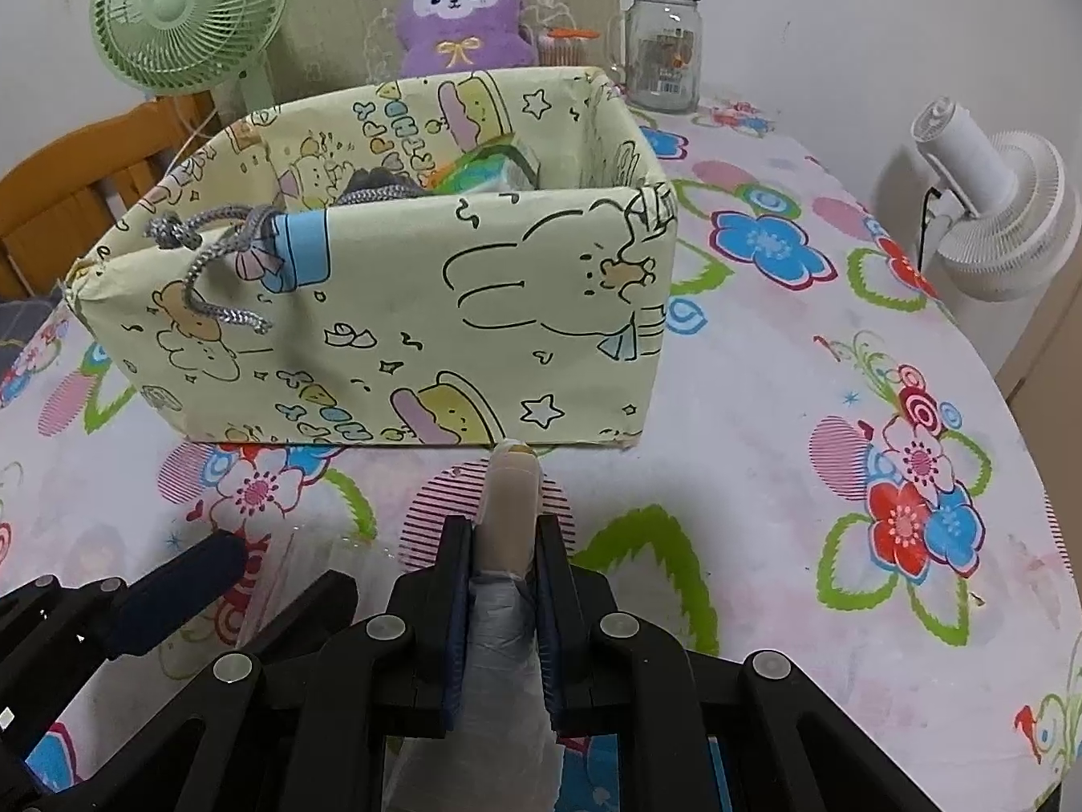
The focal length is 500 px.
Input: Work out how far the yellow cartoon box at column 423, row 307 is from the beige roll at column 512, row 500. (in cm) Just the number.
Output: 5.3
Input: What depth does the camera see the beige roll at column 512, row 500 at (cm)? Just the number.
Output: 11.2
Input: How wide does the beige roll at column 512, row 500 measure (cm)? Just the number.
Output: 1.4
Input: Give me the range from the camera to the yellow cartoon box at column 423, row 307. (in cm) Just the number.
Output: 12.3
